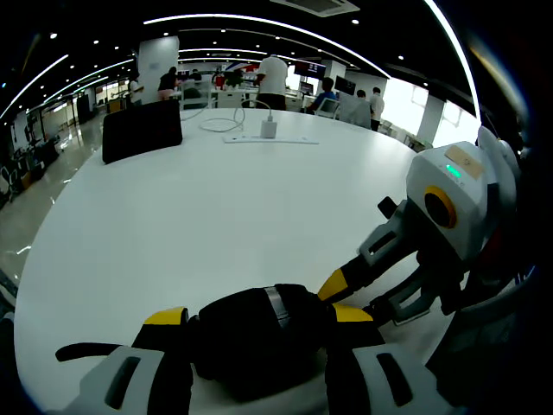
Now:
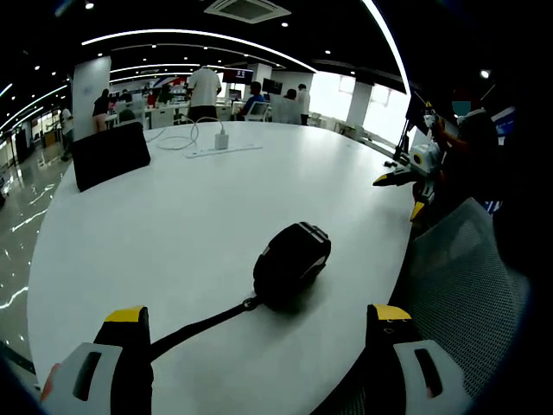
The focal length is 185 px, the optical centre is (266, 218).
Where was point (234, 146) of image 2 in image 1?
[283, 137]
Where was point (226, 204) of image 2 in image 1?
[238, 205]
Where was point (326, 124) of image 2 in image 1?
[396, 134]
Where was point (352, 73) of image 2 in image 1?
[425, 84]
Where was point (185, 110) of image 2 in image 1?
[254, 96]
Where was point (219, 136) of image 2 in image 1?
[265, 123]
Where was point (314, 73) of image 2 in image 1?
[387, 78]
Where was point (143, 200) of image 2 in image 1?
[153, 182]
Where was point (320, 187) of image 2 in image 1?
[372, 205]
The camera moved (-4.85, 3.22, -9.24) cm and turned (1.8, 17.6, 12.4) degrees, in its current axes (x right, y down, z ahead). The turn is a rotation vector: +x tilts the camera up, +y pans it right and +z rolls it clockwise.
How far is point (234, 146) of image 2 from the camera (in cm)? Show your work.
Match in image 1: (283, 137)
Lens distortion: too large to triangulate
Depth ≈ 63.3 cm
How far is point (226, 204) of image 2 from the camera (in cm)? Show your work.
Match in image 1: (238, 205)
Lens distortion: small
With the camera's turn undone = (238, 205) rotated by (-1.8, -17.6, -12.4) degrees = (174, 223)
Shift in x = 174 - 226 = -52 px
Pixels from centre = 174 - 266 = -92 px
Depth = (focal length × move right - pixels from centre × move ahead) / shift = (185 × (-4.85) - (-92) × (-9.24)) / (-52) = (-897.25 - 850.08) / (-52) = -1747.33 / (-52) = 33.6 cm
